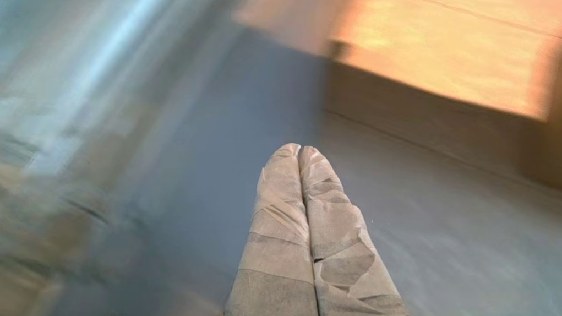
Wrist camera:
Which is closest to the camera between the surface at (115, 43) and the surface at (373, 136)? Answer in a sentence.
Out of the surface at (115, 43) and the surface at (373, 136), closest to the camera is the surface at (115, 43).
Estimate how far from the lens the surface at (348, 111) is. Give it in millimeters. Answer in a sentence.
The surface at (348, 111) sits 1181 millimeters from the camera.
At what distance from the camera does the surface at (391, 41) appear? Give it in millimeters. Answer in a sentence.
The camera sees the surface at (391, 41) at a depth of 1198 millimeters.
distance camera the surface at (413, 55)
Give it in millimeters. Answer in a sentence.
From the viewpoint of this photo, the surface at (413, 55) is 1239 millimeters away.
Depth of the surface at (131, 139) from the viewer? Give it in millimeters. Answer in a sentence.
By my estimate, the surface at (131, 139) is 282 millimeters from the camera.
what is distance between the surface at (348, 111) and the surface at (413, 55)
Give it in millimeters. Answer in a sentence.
The segment joining the surface at (348, 111) and the surface at (413, 55) has a length of 301 millimeters.
